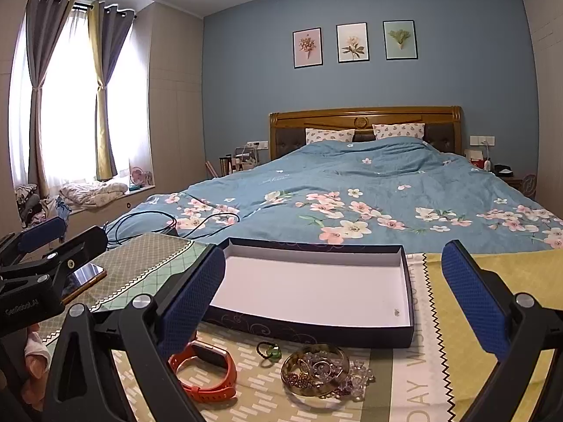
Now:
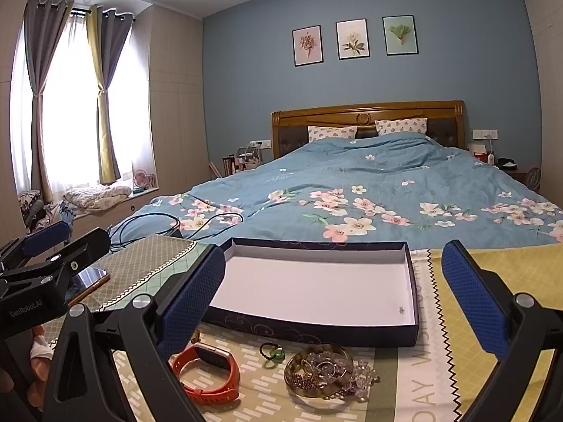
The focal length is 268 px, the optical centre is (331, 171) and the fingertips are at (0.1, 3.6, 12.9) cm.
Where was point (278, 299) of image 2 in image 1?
[275, 299]
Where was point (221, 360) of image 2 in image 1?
[218, 359]
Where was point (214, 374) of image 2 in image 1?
[211, 372]
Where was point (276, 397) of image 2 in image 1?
[272, 395]
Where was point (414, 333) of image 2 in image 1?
[410, 335]
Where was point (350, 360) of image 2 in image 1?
[346, 360]
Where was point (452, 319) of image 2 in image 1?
[447, 321]
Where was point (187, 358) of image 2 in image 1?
[184, 356]
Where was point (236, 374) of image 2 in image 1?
[233, 372]
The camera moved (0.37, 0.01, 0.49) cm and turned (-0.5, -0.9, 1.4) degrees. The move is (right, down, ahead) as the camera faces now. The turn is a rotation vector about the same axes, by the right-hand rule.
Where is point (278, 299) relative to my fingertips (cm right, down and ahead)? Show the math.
Same point in image 1: (275, 299)
Lens distortion: too large to triangulate
Depth by eye ≈ 31.5 cm
Right of the camera ≈ -7.0 cm
Down from the camera ≈ 16.5 cm
From the fingertips = (right, down, depth) − fingertips = (-7.0, 16.5, 31.5) − (0.1, 3.6, 12.9) = (-7.1, 12.9, 18.6) cm
Would closing now pinch that exact spot? no
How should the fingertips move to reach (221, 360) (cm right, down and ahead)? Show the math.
Same point in image 1: (218, 359)
Lens distortion: too large to triangulate
Depth by eye ≈ 18.8 cm
Right of the camera ≈ -10.3 cm
Down from the camera ≈ 17.7 cm
From the fingertips = (right, down, depth) − fingertips = (-10.3, 17.7, 18.8) − (0.1, 3.6, 12.9) = (-10.4, 14.1, 5.9) cm
Would closing now pinch that exact spot? no
